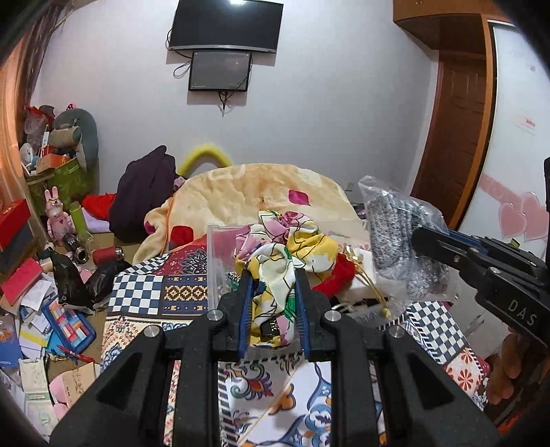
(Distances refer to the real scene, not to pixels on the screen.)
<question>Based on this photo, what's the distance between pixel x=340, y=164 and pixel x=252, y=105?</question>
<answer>909 mm</answer>
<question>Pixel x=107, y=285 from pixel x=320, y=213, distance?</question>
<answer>752 mm</answer>
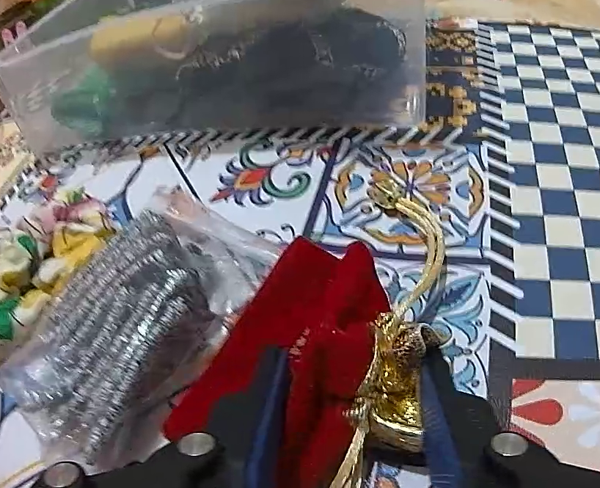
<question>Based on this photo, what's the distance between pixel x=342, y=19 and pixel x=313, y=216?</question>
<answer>79 mm</answer>
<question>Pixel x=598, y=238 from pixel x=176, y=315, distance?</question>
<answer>149 mm</answer>
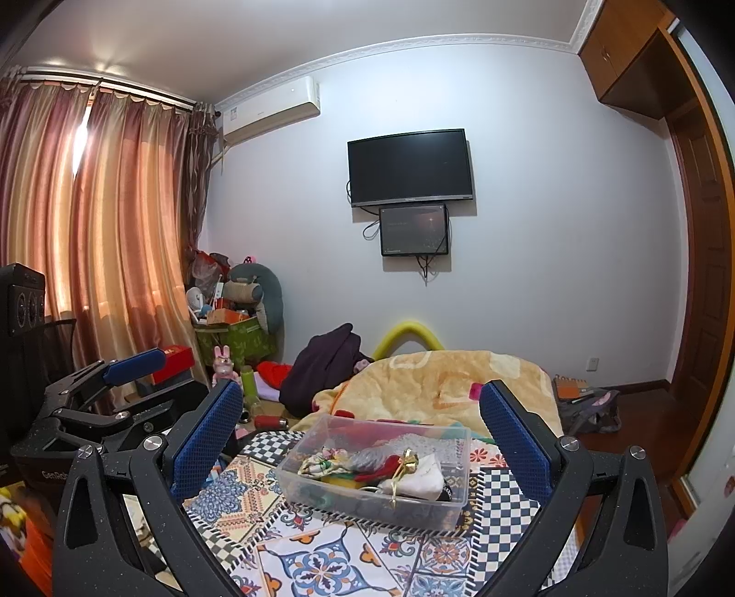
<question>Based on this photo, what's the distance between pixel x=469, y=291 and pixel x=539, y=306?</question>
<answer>458 mm</answer>
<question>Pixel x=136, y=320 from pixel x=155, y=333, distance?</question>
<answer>170 mm</answer>
